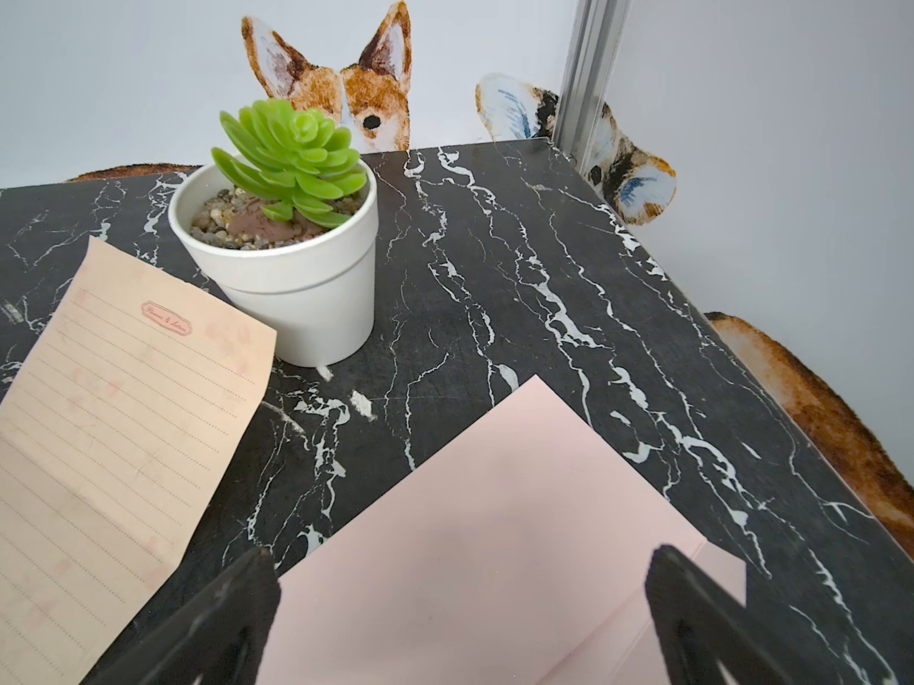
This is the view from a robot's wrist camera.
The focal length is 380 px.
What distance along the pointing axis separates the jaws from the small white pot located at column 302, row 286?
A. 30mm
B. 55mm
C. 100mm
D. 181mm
C
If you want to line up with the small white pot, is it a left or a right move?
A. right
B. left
B
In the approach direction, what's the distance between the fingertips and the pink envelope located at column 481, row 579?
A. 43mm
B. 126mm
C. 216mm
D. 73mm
A
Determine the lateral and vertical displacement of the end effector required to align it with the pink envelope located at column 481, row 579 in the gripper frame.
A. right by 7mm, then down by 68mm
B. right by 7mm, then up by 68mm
A
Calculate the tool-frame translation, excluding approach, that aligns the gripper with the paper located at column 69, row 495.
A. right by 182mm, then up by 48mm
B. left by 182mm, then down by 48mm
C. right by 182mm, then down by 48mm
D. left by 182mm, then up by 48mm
B
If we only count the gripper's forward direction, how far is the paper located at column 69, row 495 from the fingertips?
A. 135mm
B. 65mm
B
